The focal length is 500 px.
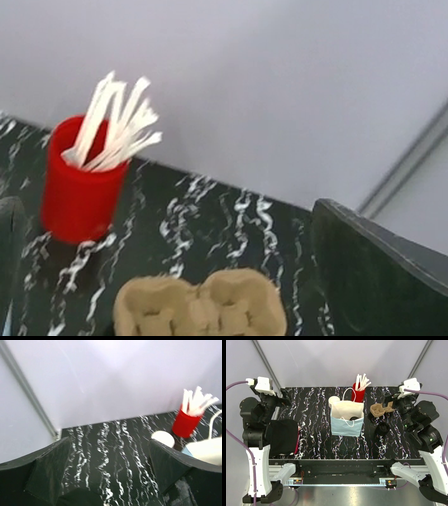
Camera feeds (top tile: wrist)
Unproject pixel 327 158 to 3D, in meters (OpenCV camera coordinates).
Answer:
(0.165, -0.016, 0.827)

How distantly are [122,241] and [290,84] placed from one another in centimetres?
33.9

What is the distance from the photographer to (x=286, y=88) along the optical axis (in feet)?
2.43

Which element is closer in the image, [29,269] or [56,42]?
[29,269]

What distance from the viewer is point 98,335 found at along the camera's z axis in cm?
62.2

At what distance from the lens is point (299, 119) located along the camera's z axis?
0.78m

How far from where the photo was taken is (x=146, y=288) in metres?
0.62

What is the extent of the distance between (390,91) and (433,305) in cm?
68.7

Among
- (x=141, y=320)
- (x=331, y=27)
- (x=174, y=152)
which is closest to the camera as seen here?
(x=141, y=320)

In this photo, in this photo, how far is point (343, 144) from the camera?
0.80 m

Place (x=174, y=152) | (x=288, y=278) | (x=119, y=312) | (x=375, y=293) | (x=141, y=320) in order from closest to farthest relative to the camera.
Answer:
(x=375, y=293), (x=119, y=312), (x=141, y=320), (x=288, y=278), (x=174, y=152)

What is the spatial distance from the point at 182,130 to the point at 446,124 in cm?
38.8

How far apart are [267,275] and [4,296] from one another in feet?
2.21

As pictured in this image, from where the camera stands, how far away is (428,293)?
88 millimetres

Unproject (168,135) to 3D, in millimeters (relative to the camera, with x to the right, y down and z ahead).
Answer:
(-93, -54, 823)

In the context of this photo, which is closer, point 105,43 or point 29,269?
point 29,269

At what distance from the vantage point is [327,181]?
863mm

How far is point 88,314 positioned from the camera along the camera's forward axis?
2.084 feet

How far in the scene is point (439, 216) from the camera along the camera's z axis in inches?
27.53

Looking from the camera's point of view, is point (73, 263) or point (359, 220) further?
point (73, 263)

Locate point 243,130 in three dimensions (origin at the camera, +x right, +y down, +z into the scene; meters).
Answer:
(0.030, -0.060, 0.803)

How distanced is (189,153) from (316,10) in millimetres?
321

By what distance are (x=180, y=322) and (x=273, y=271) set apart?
0.690 ft
